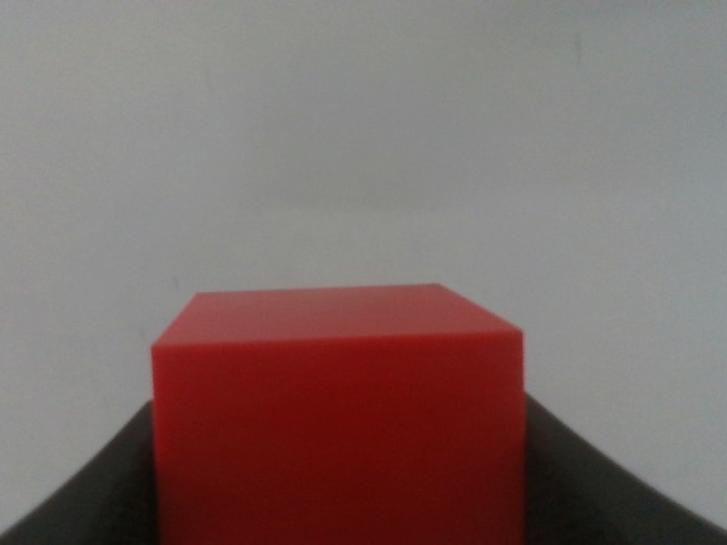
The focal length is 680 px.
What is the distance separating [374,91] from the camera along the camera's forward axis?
0.221 meters

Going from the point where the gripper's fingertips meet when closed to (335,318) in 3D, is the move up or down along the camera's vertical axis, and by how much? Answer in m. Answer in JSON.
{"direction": "up", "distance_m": 0.023}

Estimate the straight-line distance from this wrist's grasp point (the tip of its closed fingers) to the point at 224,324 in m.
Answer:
0.030

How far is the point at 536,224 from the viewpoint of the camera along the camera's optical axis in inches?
8.94

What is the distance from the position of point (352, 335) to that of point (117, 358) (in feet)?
0.458

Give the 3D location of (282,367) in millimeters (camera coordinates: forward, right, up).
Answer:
(98, -12, -14)

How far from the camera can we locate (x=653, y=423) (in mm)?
229

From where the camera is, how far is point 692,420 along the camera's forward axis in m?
0.231

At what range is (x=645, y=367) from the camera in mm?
229

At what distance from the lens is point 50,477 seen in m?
0.215

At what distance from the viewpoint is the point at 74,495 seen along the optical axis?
8.4cm

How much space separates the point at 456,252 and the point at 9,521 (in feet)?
0.552

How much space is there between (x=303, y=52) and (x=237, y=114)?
0.029 meters

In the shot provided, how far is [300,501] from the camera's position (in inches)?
3.91

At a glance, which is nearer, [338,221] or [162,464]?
[162,464]

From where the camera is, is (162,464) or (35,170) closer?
(162,464)

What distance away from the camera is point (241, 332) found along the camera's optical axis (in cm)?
10.9

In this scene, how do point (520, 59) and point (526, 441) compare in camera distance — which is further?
point (520, 59)

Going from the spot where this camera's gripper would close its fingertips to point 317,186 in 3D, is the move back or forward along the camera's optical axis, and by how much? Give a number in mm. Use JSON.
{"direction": "forward", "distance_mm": 100}

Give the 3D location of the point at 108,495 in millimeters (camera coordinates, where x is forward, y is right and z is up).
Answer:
(84, -32, -28)

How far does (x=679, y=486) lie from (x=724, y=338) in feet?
0.165

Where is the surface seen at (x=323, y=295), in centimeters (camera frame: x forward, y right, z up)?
(17.9, -1.1, -0.6)

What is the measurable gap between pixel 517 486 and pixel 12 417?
176 mm

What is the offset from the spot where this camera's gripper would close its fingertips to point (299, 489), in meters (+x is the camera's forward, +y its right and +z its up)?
(-0.020, -0.006, 0.000)

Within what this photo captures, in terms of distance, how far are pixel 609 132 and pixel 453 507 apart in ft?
0.538
